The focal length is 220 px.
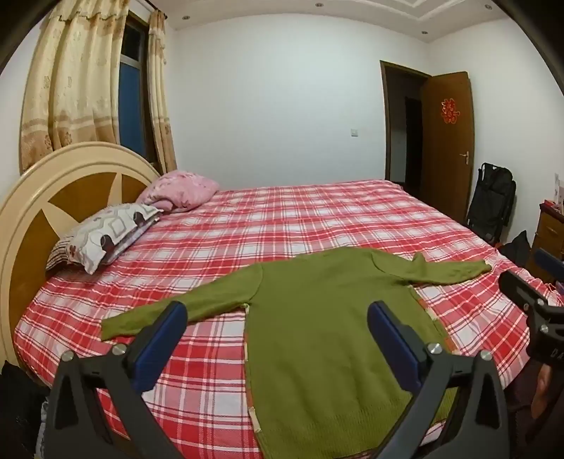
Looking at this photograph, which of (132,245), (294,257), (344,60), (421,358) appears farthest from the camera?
(344,60)

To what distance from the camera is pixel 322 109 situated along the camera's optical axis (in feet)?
6.395

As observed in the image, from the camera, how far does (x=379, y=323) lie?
0.306ft

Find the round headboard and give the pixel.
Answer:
[53, 198]

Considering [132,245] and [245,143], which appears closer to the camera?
[132,245]

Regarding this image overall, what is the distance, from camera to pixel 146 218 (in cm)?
89.7

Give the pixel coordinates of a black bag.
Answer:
(490, 201)

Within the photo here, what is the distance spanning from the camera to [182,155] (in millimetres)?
2015

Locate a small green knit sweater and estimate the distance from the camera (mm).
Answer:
[317, 318], 407 mm

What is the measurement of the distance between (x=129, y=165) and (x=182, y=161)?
987mm

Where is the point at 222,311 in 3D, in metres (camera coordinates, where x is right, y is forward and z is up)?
(-0.112, 0.435, -0.151)

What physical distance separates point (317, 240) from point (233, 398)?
1.869ft

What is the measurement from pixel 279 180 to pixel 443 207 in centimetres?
207.9

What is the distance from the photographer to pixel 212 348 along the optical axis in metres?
0.351

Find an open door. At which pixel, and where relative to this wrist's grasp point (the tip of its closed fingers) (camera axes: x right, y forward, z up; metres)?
[448,141], offset (2.058, 1.614, 1.211)

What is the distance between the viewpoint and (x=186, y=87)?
168.9cm

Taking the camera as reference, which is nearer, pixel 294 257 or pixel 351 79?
pixel 294 257

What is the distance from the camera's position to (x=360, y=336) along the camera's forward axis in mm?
346

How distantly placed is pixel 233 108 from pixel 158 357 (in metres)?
2.297

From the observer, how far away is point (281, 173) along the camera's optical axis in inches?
87.11

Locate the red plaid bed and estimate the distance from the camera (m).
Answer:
(282,219), 0.923 m

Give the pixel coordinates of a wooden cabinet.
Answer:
(548, 233)

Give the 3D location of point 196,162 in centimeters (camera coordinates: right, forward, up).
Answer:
(-83.7, 207.0, 82.4)
